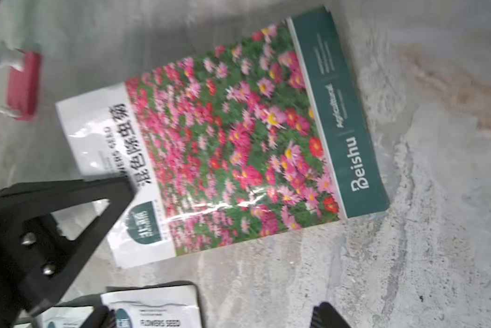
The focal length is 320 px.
The side-to-side move that centers the gripper on the seed packet at 236,135 is 17 millimeters to the right.
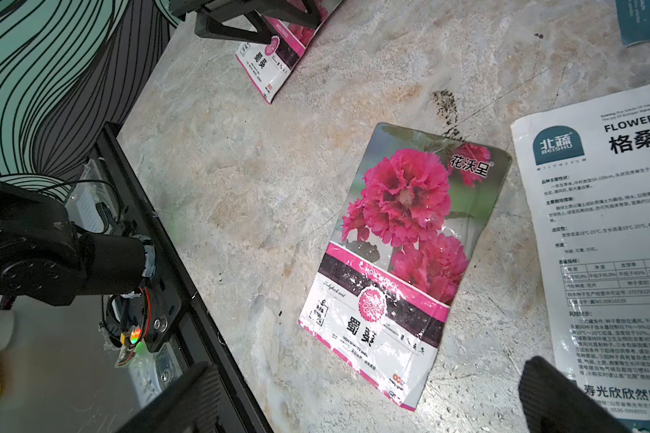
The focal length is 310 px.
The side-to-side move that centers the gripper on the seed packet at 425,188 is 46 millimeters to the right.
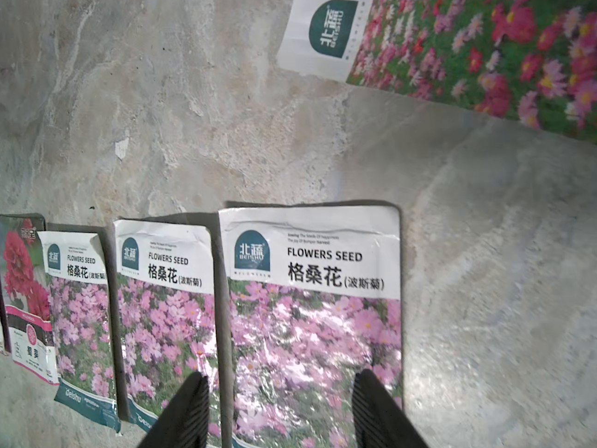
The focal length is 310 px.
The side-to-side move that centers the gripper on the seed packet at 313,271 is 22 millimeters to the right.
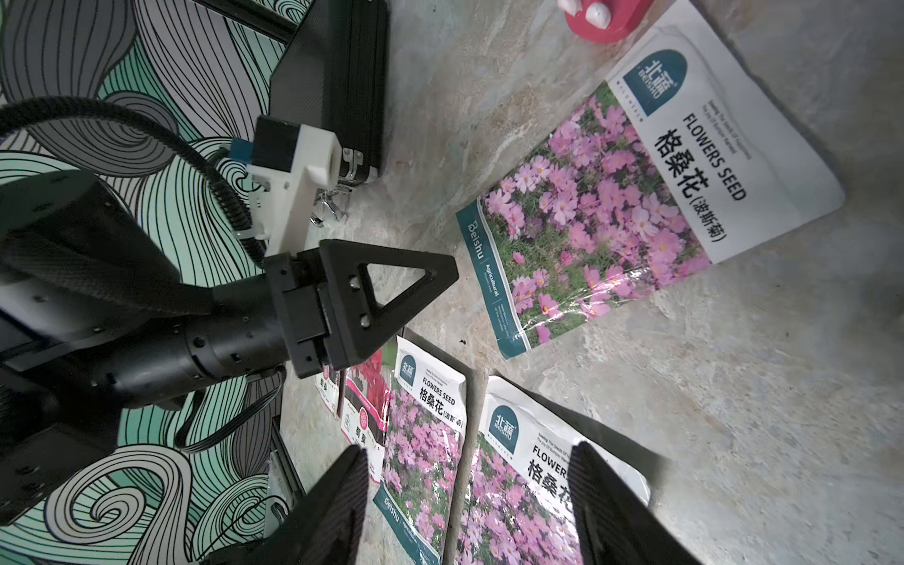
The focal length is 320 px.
The side-to-side move that centers the gripper on the seed packet at 412,499 is 44 millimeters to the left.
